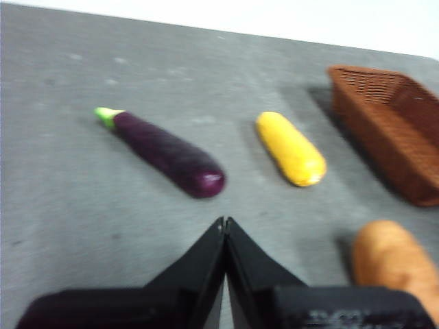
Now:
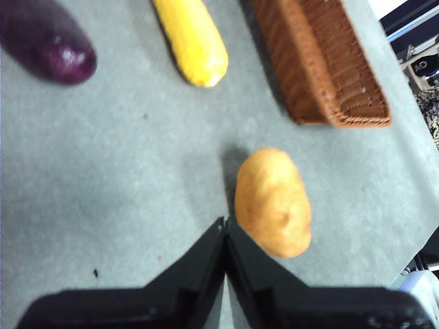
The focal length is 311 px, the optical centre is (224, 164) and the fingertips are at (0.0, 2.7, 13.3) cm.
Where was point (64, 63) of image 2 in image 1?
[206, 182]
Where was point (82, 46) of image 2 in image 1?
[217, 171]
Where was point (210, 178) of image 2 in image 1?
[326, 258]
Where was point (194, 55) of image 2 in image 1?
[293, 163]
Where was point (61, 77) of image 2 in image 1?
[204, 191]
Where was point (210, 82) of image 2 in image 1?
[311, 179]
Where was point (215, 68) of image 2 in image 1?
[313, 168]
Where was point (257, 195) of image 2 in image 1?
[369, 262]
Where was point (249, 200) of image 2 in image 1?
[364, 270]
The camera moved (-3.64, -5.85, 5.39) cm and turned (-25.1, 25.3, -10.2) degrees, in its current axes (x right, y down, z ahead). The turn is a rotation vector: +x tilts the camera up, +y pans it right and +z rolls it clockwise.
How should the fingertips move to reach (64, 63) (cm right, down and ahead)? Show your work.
Same point in image 1: (206, 182)
Lens distortion: small
With the camera's turn undone = (206, 182) rotated by (25.1, -25.3, 10.2) degrees = (55, 11)
Shift in y = 11 - 63 = -52 px
Pixels from centre = 11 - 164 = -153 px
Depth = (focal length * move down - pixels from centre * move ahead) / shift = (311 * (-5.85) - (-153) * 5.39) / (-52) = (-1819.35 - (-824.67)) / (-52) = -994.68 / (-52) = 19.1 cm
Right of the camera = (x - centre x) * depth / focal length = (64 - 224) * 19.1 / 311 = -9.8 cm
Down from the camera = (y - centre y) * depth / focal length = (63 - 164) * 19.1 / 311 = -6.2 cm
Offset = (right, down, depth) - fingertips = (-9.8, -6.2, 19.1) - (0.0, 2.7, 13.3) = (-9.8, -8.9, 5.8) cm
Would closing now pinch that exact spot? no
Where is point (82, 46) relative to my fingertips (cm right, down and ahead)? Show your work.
Same point in image 1: (217, 171)
Lens distortion: small
With the camera's turn undone = (217, 171) rotated by (25.1, -25.3, 10.2) degrees = (71, 0)
Shift in y = 0 - 46 = -46 px
Pixels from centre = 0 - 164 = -164 px
Depth = (focal length * move down - pixels from centre * move ahead) / shift = (311 * (-5.85) - (-164) * 5.39) / (-46) = (-1819.35 - (-883.96)) / (-46) = -935.39 / (-46) = 20.3 cm
Right of the camera = (x - centre x) * depth / focal length = (82 - 224) * 20.3 / 311 = -9.3 cm
Down from the camera = (y - centre y) * depth / focal length = (46 - 164) * 20.3 / 311 = -7.7 cm
Offset = (right, down, depth) - fingertips = (-9.3, -7.7, 20.3) - (0.0, 2.7, 13.3) = (-9.3, -10.4, 7.0) cm
Would closing now pinch that exact spot? no
